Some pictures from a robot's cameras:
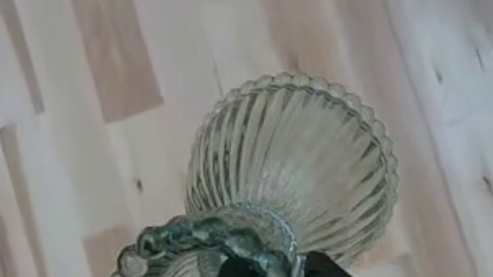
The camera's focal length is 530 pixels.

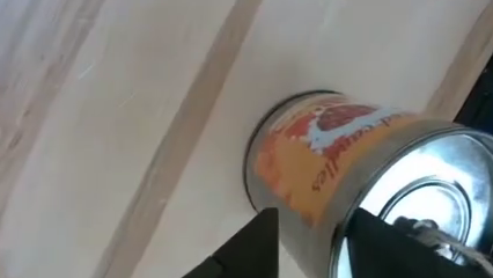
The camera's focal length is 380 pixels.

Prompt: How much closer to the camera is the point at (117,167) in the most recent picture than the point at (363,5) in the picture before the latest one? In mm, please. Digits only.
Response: 181

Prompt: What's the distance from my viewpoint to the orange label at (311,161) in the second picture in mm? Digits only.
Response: 140

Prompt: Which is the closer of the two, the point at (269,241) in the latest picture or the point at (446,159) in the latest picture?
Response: point at (269,241) in the latest picture

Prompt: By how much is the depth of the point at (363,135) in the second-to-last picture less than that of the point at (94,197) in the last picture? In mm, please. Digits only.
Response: 32

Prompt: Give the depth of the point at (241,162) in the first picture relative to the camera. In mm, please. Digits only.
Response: 138

